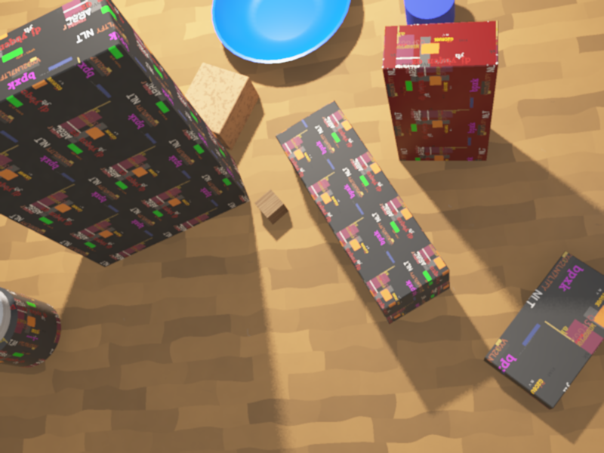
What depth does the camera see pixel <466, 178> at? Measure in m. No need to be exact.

Pixel <466, 178> sits about 0.65 m away.

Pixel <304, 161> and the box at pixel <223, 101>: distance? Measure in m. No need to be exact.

About 0.14 m apart.

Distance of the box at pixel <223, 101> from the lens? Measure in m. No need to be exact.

Somewhere near 0.69 m.

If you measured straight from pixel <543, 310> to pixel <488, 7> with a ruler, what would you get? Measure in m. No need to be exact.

Close to 0.34 m.

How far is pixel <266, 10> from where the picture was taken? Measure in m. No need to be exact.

Looks like 0.76 m.

